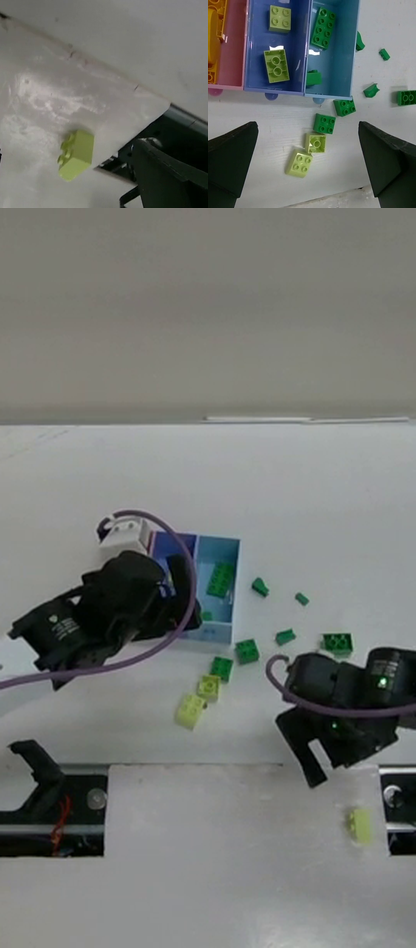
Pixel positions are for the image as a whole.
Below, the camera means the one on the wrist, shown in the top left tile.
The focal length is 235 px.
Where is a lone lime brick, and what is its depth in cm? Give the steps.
Pixel: (77, 154)
Edge pixels: (71, 180), (79, 129)
Size in pixels = sqrt((79 - 71)^2 + (180 - 129)^2) = 52 px
Physical size: about 5.3 cm
Distance = focal length * physical size / size in pixels = 235 * 5.3 / 52 = 24.0 cm
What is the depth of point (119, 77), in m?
0.19
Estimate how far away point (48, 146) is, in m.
0.26
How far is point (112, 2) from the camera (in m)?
0.15
